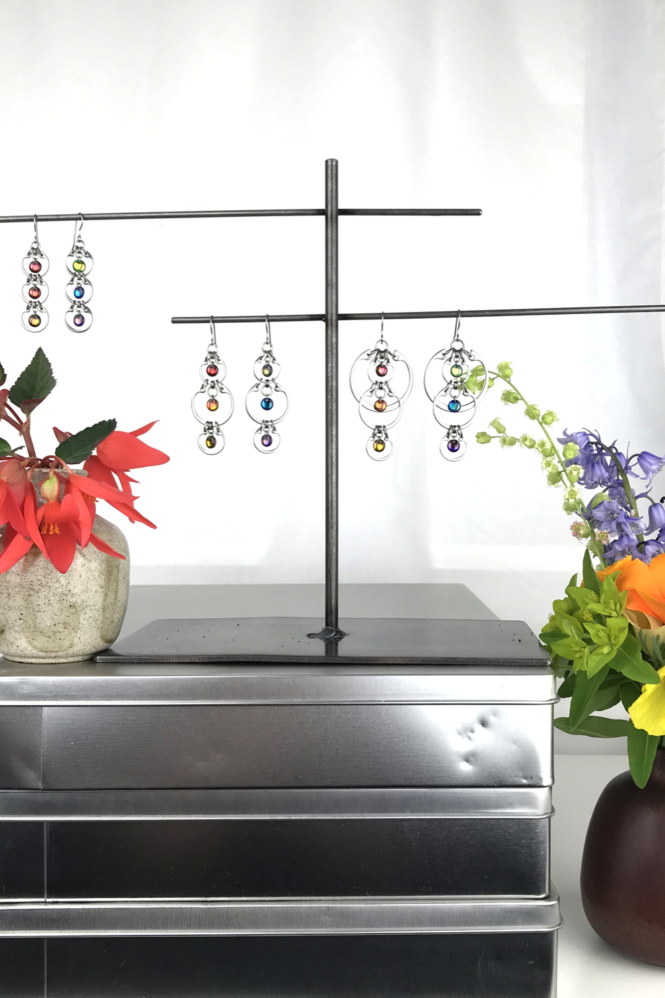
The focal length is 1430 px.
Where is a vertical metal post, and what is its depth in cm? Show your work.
Position in the image: (333, 403)
Endpoints: (333, 160), (333, 631)
Apparent size = 631 - 160 = 471 px
Real size ~ 21.2 cm
Depth = focal length * real size / apparent size = 1430 * 21.2 / 471 = 64.4 cm
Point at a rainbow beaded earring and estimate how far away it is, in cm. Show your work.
Position in the image: (453, 393)
Endpoints: (453, 460), (457, 313)
Apparent size = sqrt((457 - 453)**2 + (460 - 313)**2) = 147 px
Real size ~ 6.5 cm
Depth = focal length * real size / apparent size = 1430 * 6.5 / 147 = 63.2 cm
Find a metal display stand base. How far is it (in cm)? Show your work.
Position in the image: (323, 645)
Endpoints: (104, 653), (538, 645)
Apparent size = sqrt((538 - 104)**2 + (653 - 645)**2) = 434 px
Real size ~ 18.6 cm
Depth = focal length * real size / apparent size = 1430 * 18.6 / 434 = 61.3 cm
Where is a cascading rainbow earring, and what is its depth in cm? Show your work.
Position in the image: (381, 393)
Endpoints: (379, 460), (382, 313)
Apparent size = sqrt((382 - 379)**2 + (460 - 313)**2) = 147 px
Real size ~ 6.6 cm
Depth = focal length * real size / apparent size = 1430 * 6.6 / 147 = 64.2 cm
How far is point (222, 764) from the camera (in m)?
0.57
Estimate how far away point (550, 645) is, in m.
0.60
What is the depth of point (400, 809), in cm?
56.7
